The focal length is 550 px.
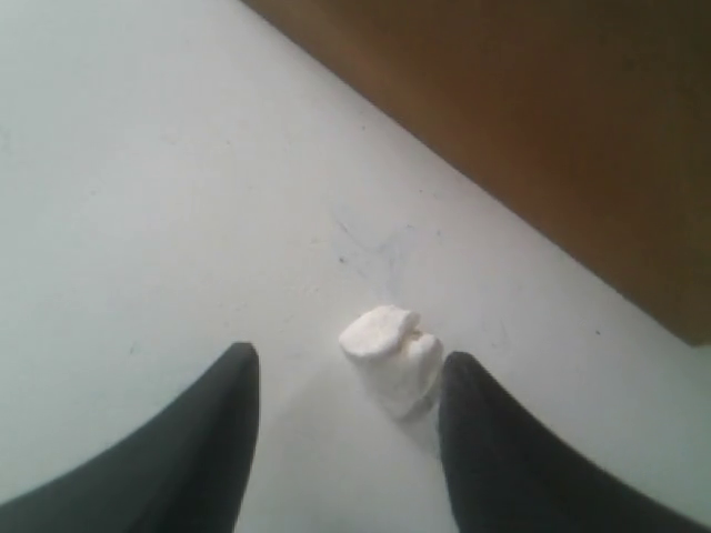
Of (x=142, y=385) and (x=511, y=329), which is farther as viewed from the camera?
(x=511, y=329)

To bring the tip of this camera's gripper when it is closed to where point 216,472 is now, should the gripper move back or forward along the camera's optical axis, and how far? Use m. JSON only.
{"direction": "back", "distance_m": 0.035}

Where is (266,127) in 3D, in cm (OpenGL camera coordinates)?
(-2.9, 3.8, -18.1)

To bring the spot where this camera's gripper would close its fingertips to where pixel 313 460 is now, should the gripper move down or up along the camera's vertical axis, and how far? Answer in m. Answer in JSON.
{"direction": "down", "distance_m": 0.025}

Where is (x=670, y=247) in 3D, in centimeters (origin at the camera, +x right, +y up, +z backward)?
(9.5, -0.1, -16.6)

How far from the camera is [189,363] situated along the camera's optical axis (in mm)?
148

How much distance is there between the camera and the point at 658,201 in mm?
161

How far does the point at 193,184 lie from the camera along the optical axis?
168mm

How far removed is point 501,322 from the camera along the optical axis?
16.7 cm

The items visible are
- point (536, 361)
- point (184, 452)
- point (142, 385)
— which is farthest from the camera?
point (536, 361)

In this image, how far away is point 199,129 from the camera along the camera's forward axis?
176 millimetres

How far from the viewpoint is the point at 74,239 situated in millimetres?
156

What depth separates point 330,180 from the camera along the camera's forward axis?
17.7 cm

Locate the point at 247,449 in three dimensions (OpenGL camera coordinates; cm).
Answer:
(-2.1, -4.0, -10.7)

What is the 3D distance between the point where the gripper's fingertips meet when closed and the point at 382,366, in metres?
0.021

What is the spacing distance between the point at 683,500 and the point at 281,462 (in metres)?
0.114

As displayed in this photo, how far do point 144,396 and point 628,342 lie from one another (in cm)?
14.2

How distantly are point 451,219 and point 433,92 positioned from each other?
0.133ft

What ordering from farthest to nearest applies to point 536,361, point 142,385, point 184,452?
point 536,361 > point 142,385 > point 184,452

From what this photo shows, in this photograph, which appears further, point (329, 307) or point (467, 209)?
point (467, 209)

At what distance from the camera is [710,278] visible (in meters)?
0.166

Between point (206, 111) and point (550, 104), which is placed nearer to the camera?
point (550, 104)

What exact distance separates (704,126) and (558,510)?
0.383 ft

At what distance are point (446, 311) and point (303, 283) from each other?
0.144ft

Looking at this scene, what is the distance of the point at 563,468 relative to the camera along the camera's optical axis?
0.250 feet

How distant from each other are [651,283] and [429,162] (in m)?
0.079

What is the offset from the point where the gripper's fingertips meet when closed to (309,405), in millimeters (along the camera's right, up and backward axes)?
(-12, -12, -29)
